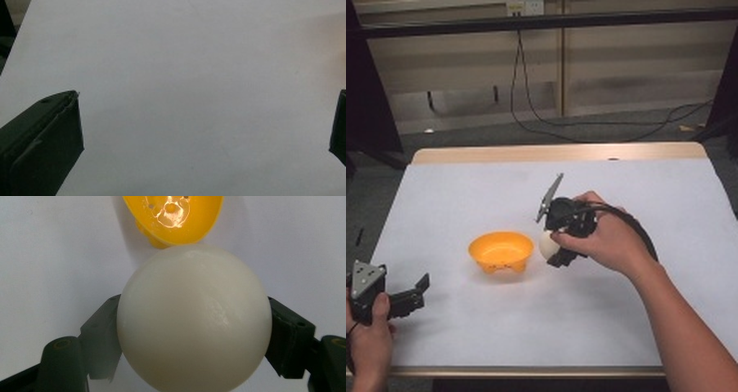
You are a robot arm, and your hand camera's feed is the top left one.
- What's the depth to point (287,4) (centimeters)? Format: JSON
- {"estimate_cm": 24.4}
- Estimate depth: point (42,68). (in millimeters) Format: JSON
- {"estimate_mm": 181}
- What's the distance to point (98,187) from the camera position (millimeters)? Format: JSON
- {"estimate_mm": 128}
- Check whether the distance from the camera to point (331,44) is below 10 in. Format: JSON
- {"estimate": true}
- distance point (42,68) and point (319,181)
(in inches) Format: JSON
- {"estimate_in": 7.1}
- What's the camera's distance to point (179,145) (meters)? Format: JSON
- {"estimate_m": 0.143}
